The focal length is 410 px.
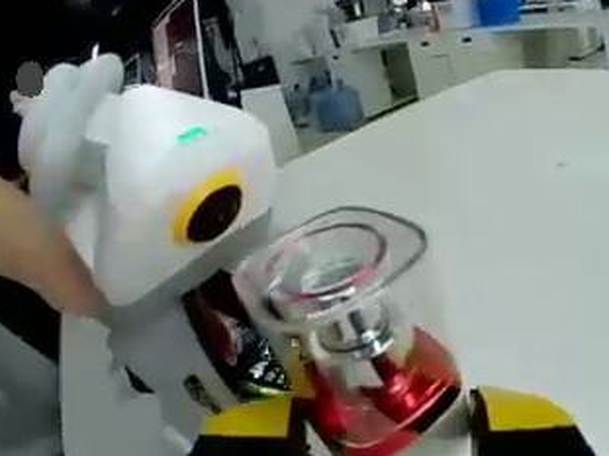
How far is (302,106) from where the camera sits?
4.048m

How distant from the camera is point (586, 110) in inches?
21.55

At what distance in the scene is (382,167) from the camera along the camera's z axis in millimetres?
598

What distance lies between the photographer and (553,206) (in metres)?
0.354

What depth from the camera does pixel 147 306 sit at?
13.2cm

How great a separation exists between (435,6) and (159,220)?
10.316 ft

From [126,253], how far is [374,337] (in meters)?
0.072

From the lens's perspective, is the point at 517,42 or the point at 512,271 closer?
the point at 512,271

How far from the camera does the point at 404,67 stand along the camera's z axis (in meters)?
3.691

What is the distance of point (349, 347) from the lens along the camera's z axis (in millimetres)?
91

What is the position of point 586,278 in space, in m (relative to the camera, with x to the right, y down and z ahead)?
(0.210, 0.041, 0.256)

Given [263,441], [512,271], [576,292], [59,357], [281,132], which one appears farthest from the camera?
[281,132]

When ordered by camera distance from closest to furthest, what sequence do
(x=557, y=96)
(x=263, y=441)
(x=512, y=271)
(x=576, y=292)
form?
(x=263, y=441) → (x=576, y=292) → (x=512, y=271) → (x=557, y=96)

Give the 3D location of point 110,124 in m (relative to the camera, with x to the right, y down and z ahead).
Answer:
(-0.059, -0.029, 0.111)

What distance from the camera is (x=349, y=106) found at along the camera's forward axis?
11.709 ft

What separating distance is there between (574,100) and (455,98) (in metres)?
0.291

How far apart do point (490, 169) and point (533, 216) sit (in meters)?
0.139

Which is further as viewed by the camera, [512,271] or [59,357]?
[59,357]

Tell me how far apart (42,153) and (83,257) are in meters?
0.034

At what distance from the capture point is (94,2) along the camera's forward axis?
33.07 inches

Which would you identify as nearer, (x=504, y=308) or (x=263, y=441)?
(x=263, y=441)

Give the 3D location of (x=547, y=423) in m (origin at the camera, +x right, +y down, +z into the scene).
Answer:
(0.054, 0.047, 0.076)

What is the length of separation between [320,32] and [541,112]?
12.109 feet
